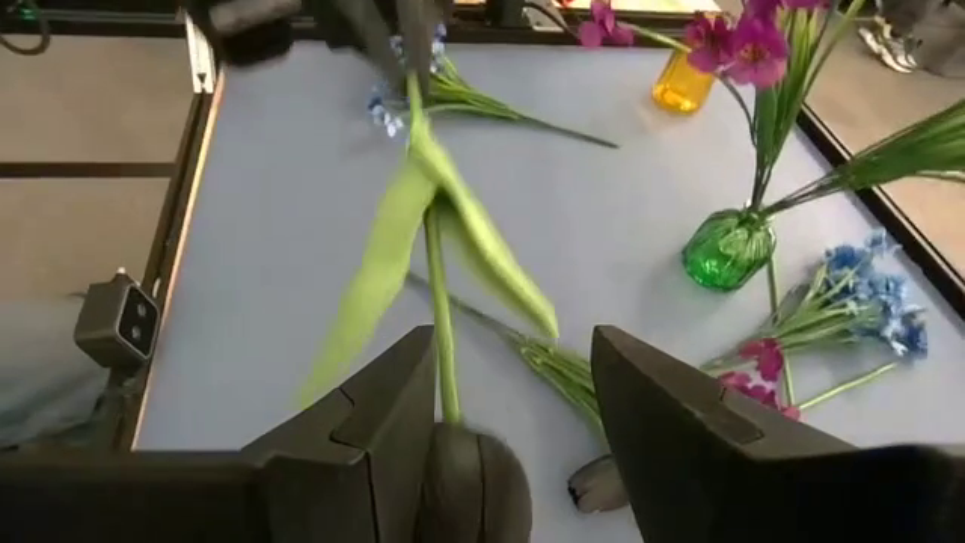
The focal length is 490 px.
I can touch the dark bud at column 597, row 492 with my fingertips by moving 64 millimeters to the right, 189 millimeters down and 146 millimeters forward.
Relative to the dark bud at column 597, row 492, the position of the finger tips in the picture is higher.
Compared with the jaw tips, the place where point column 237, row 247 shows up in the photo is higher.
